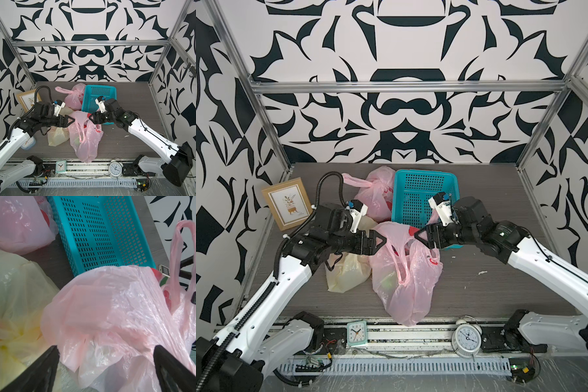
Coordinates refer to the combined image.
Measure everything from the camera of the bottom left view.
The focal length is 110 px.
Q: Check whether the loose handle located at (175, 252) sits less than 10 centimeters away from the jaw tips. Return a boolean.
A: False
